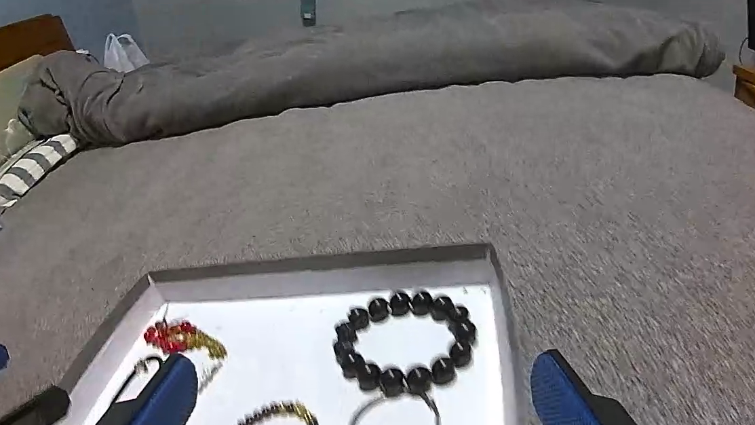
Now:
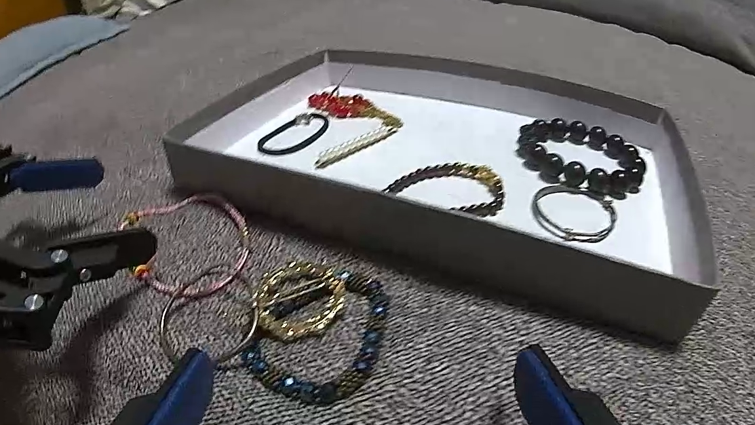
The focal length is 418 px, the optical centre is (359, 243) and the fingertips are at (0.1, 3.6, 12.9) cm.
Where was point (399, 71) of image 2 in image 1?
[220, 281]
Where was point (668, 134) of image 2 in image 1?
[497, 275]
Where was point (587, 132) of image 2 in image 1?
[410, 301]
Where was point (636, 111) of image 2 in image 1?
[462, 254]
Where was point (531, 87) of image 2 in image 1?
[343, 267]
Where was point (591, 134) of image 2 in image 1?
[415, 302]
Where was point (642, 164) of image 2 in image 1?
[470, 328]
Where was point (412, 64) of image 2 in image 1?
[225, 273]
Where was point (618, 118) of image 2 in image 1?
[444, 267]
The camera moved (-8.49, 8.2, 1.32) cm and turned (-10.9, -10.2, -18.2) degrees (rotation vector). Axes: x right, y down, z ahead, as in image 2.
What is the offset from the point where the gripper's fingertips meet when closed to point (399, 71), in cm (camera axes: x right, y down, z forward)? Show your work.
Match in image 1: (220, 281)
Lens distortion: too large to triangulate
Depth by eye ≈ 32.4 cm
Right of the camera ≈ 3.3 cm
Down from the camera ≈ -14.2 cm
Offset = (right, down, depth) - fingertips = (3.3, -14.2, 32.4) - (0.1, 3.6, 12.9) = (3.2, -17.8, 19.5) cm
Would the fingertips close on that exact spot? no
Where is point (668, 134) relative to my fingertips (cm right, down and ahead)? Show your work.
Match in image 1: (497, 275)
Lens distortion: too large to triangulate
Depth by eye ≈ 22.1 cm
Right of the camera ≈ 21.1 cm
Down from the camera ≈ -7.4 cm
Offset = (right, down, depth) - fingertips = (21.1, -7.4, 22.1) - (0.1, 3.6, 12.9) = (21.0, -11.0, 9.2) cm
Would the fingertips close on that exact spot? no
